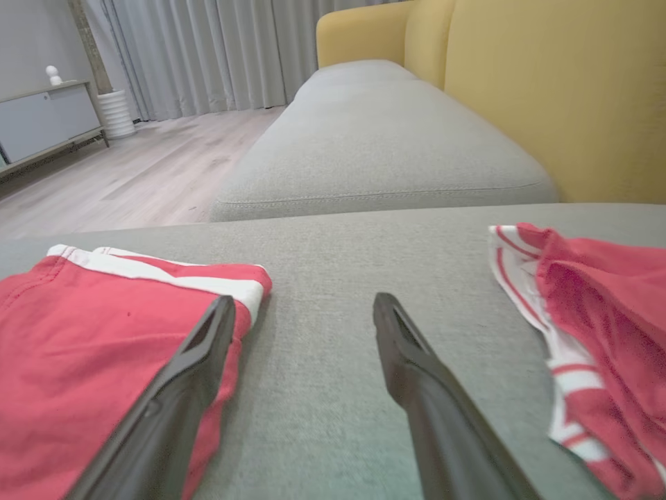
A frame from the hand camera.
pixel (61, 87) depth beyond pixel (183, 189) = 2 feet
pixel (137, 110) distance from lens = 11 feet
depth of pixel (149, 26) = 10 feet
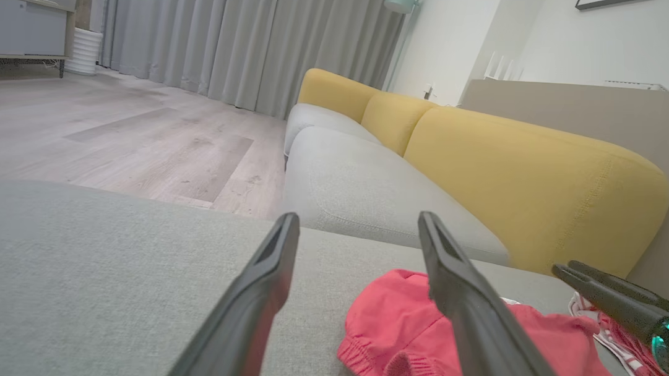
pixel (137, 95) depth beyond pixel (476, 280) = 8 feet
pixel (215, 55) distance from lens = 11 feet
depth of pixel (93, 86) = 8 feet
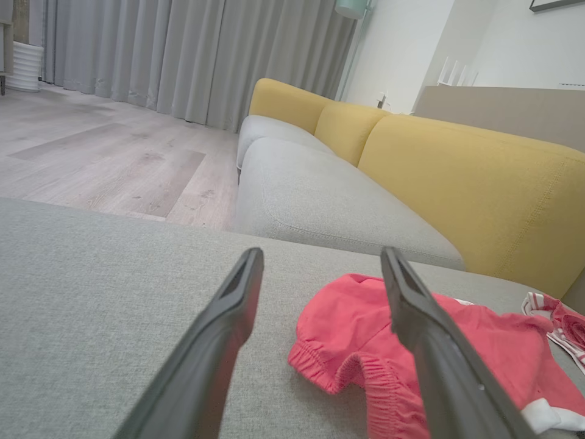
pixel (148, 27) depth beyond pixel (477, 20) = 5 feet
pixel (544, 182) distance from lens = 2 feet
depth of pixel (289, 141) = 5 feet
